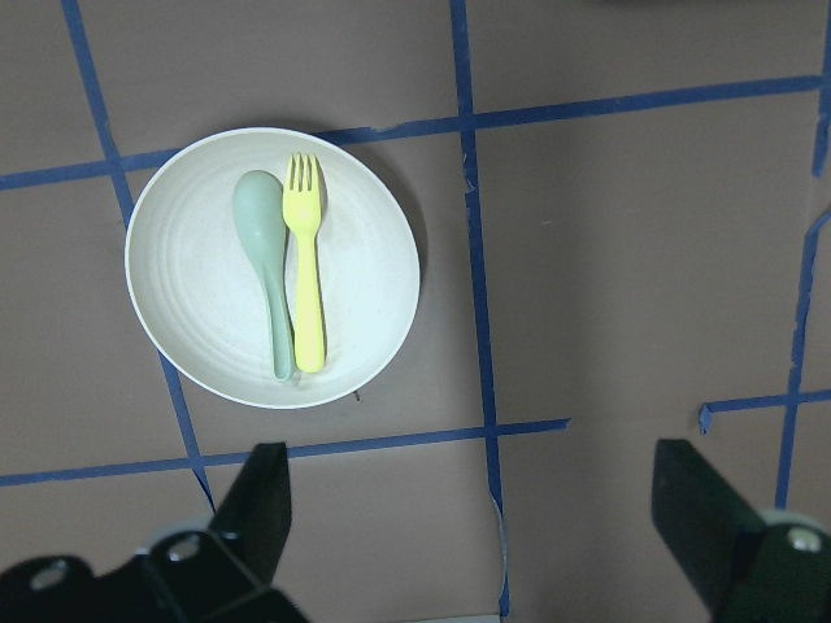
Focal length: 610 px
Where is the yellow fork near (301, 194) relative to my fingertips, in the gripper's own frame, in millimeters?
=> Go 100 mm left, 63 mm up and 260 mm forward.
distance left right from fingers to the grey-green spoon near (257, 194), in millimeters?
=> For the grey-green spoon near (257, 194): 132 mm left.
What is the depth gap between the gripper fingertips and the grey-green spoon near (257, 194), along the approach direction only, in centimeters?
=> That'd be 27.0 cm.
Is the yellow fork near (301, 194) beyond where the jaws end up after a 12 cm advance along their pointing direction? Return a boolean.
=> true
